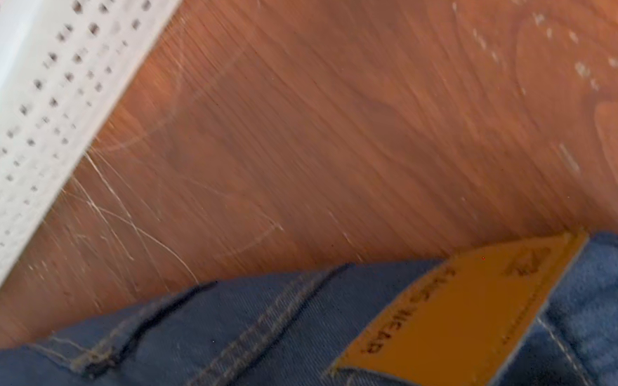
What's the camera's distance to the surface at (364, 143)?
approx. 0.198 m
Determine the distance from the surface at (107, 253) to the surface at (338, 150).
approx. 0.147 m
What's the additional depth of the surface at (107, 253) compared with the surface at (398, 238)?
approx. 0.064 m
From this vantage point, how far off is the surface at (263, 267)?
approx. 0.226 m
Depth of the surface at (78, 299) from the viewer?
approx. 0.278 m
